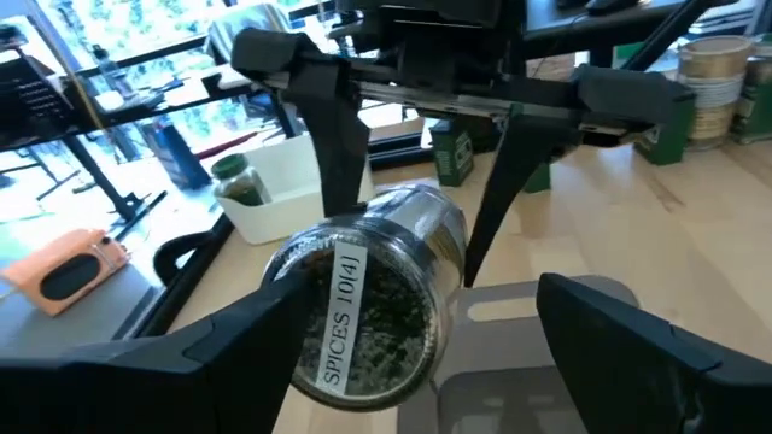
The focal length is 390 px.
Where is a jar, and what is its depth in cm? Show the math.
Location: (239, 187)
Opposite edges: (223, 158), (247, 205)
Size in pixels = √((247 − 223)² + (205 − 158)²) = 53 px
True size ≈ 6.3 cm
Depth = focal length × true size / size in pixels = 390 × 6.3 / 53 = 46.4 cm
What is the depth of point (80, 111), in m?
1.737
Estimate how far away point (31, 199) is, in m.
3.130
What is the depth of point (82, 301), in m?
2.023
